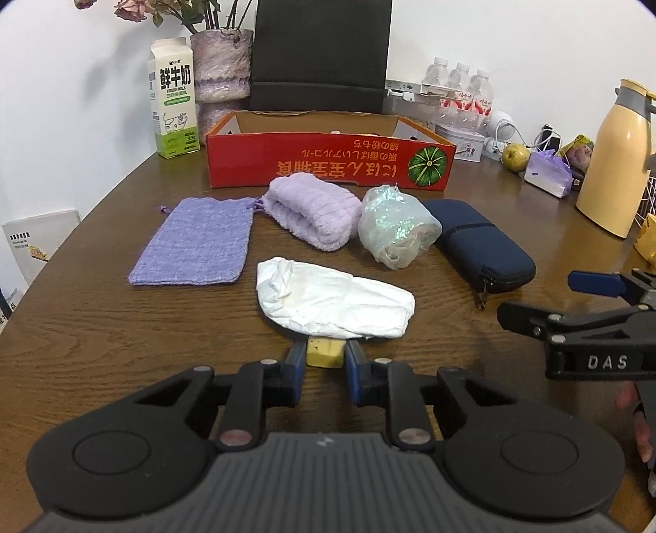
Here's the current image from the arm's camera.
Prompt: Should someone behind the camera, looking the same way, grab the knitted lilac pouch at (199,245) with their right or left hand if they want to reach across their body?
Response: right

Prompt: Of the left or right border of the picture, which does the knitted lilac pouch sit away from?
Response: right

